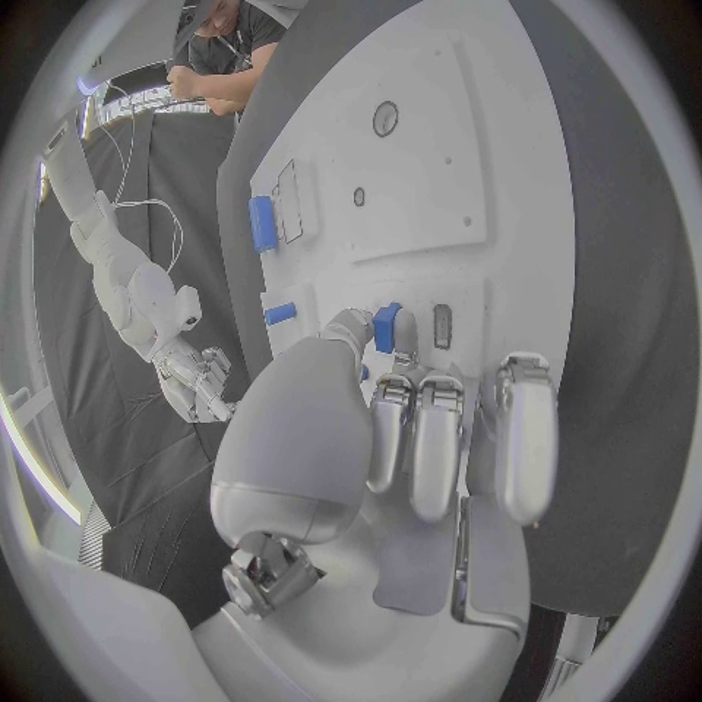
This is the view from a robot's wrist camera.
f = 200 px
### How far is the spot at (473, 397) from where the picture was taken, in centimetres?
12 cm

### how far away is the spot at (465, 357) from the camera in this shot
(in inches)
5 in

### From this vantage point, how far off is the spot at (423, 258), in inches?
5 in

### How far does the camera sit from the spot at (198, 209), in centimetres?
80 cm

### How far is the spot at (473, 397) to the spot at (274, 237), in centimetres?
27 cm

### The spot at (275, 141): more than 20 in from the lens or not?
no

